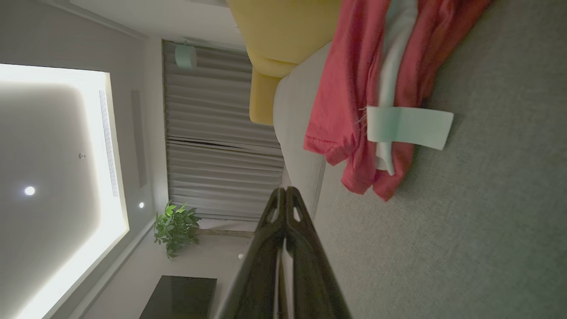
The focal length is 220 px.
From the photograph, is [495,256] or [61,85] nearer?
[495,256]

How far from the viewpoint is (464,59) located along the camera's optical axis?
5.37 inches

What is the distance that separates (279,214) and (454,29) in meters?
0.160

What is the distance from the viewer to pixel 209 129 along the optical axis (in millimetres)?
3666

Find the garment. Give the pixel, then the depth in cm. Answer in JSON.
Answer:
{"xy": [355, 88], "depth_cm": 17.2}

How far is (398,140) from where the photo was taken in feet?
0.529

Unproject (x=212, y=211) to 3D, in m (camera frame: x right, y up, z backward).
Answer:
(-1.387, -0.661, -4.205)

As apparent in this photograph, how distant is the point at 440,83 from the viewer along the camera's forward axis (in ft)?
0.502

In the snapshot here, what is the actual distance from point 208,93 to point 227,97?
0.994 ft

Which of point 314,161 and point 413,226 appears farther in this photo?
point 314,161

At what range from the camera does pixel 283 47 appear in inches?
37.84

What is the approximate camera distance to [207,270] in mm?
3072

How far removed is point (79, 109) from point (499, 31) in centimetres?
293.8

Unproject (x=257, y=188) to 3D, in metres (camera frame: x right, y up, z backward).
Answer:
(-0.511, -0.219, -4.121)

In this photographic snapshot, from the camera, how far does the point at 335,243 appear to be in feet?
0.976

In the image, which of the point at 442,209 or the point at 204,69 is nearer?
the point at 442,209

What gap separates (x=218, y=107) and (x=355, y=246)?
3.707 metres

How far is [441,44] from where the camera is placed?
0.448 ft
